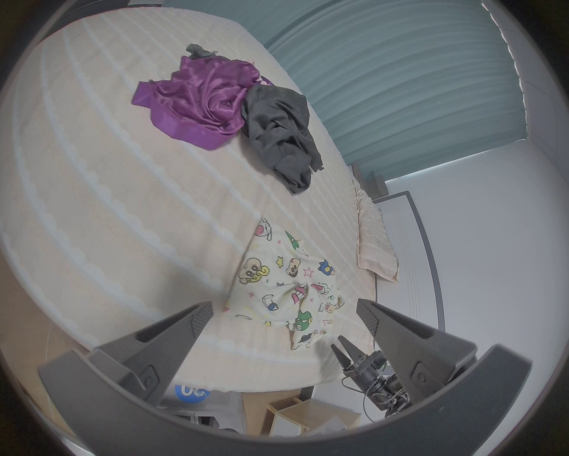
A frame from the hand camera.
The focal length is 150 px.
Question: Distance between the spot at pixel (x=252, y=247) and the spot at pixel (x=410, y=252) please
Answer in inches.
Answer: Approx. 46.9 in

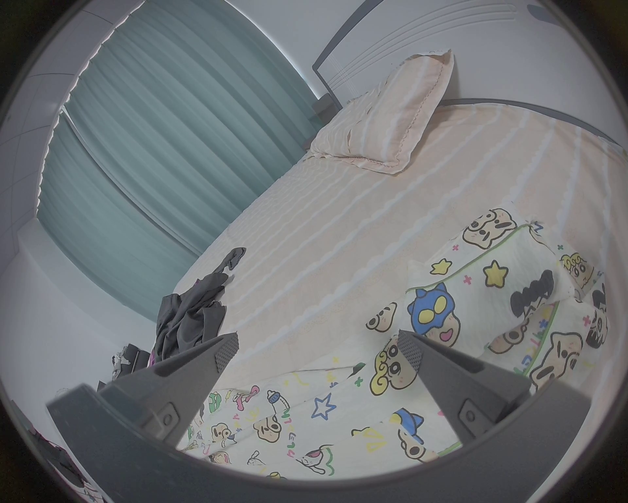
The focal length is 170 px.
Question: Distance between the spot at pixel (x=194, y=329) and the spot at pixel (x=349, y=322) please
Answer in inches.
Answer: Approx. 15.3 in

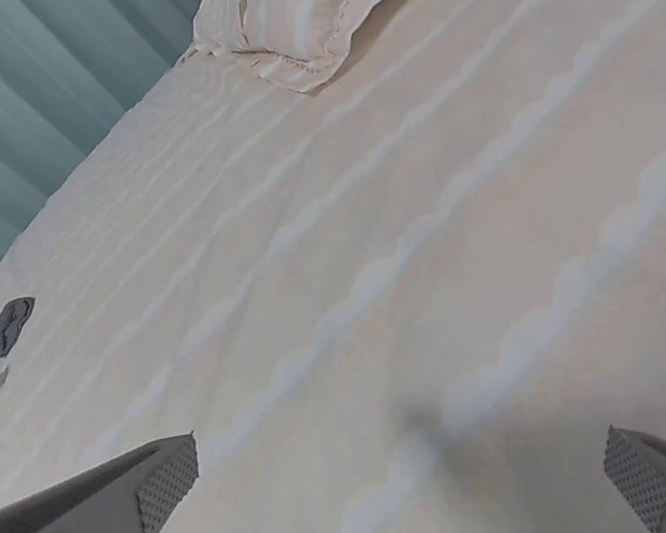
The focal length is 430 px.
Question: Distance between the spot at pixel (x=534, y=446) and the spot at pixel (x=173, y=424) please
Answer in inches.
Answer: Approx. 7.5 in

